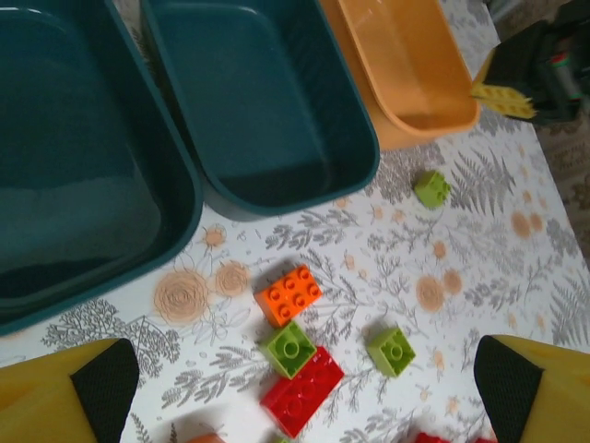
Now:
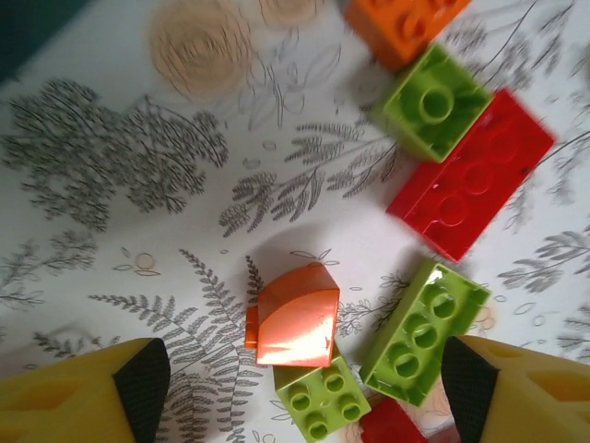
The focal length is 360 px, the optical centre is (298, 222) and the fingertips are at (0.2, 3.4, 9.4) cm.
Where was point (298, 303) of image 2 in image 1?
out of view
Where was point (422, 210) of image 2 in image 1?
[279, 404]
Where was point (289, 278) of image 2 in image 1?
[195, 441]
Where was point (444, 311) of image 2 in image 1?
out of view
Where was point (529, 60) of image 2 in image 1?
[337, 331]
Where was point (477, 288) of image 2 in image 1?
out of view
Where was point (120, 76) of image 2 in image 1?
[133, 303]
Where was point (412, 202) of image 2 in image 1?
[274, 399]
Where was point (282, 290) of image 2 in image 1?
out of view
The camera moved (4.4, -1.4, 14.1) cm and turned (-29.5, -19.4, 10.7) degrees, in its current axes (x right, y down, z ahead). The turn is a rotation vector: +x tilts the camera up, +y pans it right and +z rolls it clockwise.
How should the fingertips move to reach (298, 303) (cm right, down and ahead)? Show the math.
Match in image 1: out of view, so can't triangulate
Depth by eye ≈ 13.1 cm
Right of the camera = (x − centre x) × depth ÷ focal length = (298 − 298) × 13.1 ÷ 360 = 0.0 cm
Down from the camera = (y − centre y) × depth ÷ focal length = (303 − 222) × 13.1 ÷ 360 = 2.9 cm
From the fingertips = (right, down, depth) − fingertips = (0.0, 2.9, 13.1) − (0.2, 3.4, 9.4) = (-0.2, -0.5, 3.7) cm
Between the fingers? no
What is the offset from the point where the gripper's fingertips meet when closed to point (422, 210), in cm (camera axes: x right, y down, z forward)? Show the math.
Match in image 1: (279, 404)
Lens distortion: small, but the shift is too small to rely on once the turn is undone
Depth by eye ≈ 14.1 cm
Right of the camera = (x − centre x) × depth ÷ focal length = (422 − 298) × 14.1 ÷ 360 = 4.9 cm
Down from the camera = (y − centre y) × depth ÷ focal length = (210 − 222) × 14.1 ÷ 360 = -0.5 cm
From the fingertips = (right, down, depth) − fingertips = (4.9, -0.5, 14.1) − (0.2, 3.4, 9.4) = (4.7, -3.9, 4.7) cm
Between the fingers? no
